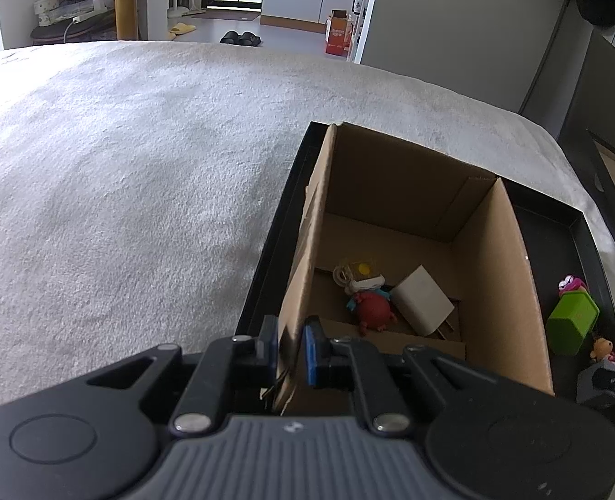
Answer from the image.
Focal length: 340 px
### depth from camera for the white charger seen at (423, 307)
22.7 centimetres from the camera.

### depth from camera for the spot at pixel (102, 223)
26.8 centimetres from the camera.

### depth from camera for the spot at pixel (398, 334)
22.1 centimetres from the camera.

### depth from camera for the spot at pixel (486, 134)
52.3 centimetres from the camera.

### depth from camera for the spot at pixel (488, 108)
60.1 centimetres from the camera.

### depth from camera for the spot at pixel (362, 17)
138.0 centimetres from the camera.

